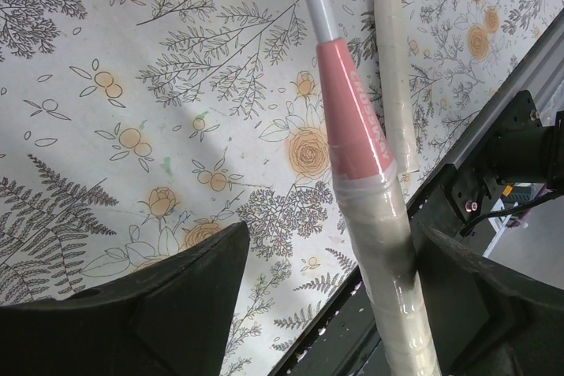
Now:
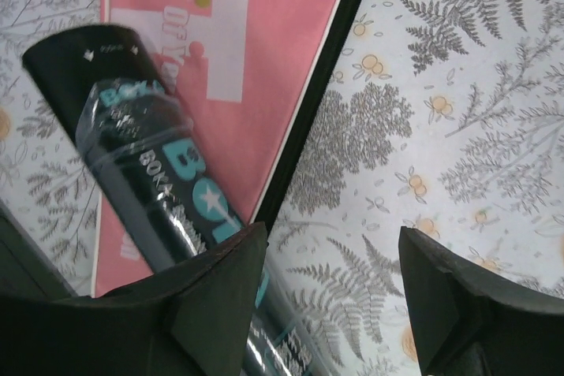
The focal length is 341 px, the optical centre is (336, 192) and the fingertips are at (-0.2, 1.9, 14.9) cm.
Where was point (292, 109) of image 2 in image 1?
out of view
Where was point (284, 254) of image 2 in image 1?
out of view
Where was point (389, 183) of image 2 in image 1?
[63, 79]
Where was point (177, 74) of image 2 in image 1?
out of view
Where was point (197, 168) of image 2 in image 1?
out of view
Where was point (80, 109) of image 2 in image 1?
out of view
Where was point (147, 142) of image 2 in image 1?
out of view
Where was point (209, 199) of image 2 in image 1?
out of view
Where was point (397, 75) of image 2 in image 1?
out of view
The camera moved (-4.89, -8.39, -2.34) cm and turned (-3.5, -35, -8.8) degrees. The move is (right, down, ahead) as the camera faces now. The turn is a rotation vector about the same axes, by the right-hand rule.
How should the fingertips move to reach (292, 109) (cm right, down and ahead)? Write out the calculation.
Same point in image 1: out of view, so can't triangulate
Depth by eye ≈ 24.6 cm
Right of the camera = (x - centre x) · depth / focal length = (292 - 336) · 24.6 / 341 = -3.2 cm
Down from the camera = (y - centre y) · depth / focal length = (109 - 192) · 24.6 / 341 = -6.0 cm
From the fingertips = (right, down, depth) - fingertips = (-3.2, -6.0, 24.6) - (-0.2, 1.9, 14.9) = (-3.0, -7.9, 9.7) cm
Between the fingers? no
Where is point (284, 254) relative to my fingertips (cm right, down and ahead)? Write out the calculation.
Same point in image 1: out of view, so can't triangulate
Depth by eye ≈ 27.5 cm
Right of the camera = (x - centre x) · depth / focal length = (284 - 336) · 27.5 / 341 = -4.2 cm
Down from the camera = (y - centre y) · depth / focal length = (254 - 192) · 27.5 / 341 = 5.0 cm
From the fingertips = (right, down, depth) - fingertips = (-4.2, 5.0, 27.5) - (-0.2, 1.9, 14.9) = (-4.0, 3.1, 12.6) cm
Between the fingers? no
